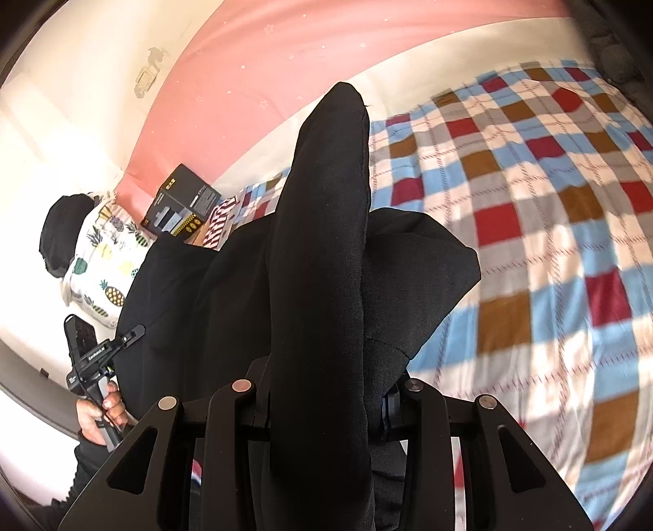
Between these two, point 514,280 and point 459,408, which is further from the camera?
point 514,280

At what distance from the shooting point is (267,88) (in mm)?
589

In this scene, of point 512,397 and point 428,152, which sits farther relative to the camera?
point 428,152

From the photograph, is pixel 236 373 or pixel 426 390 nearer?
pixel 426 390

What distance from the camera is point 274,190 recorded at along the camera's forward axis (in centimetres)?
76.6

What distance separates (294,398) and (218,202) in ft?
3.655

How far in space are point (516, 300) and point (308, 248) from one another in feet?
0.892

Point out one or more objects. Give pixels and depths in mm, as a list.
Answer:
- black garment (323,228): 84 mm

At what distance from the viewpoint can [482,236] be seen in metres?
0.297

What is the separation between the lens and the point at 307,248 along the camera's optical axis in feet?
0.272

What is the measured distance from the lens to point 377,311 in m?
0.107

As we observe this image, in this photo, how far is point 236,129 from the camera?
0.732 metres

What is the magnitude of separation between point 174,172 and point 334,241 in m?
1.076

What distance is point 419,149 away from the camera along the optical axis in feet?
1.521

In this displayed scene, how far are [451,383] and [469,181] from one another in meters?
0.322

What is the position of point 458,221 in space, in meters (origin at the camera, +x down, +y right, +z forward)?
(-0.081, 0.202, 0.333)

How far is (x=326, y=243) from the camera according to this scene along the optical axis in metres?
0.082

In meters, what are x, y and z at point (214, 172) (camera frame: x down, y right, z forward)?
(-0.431, -0.462, 0.921)
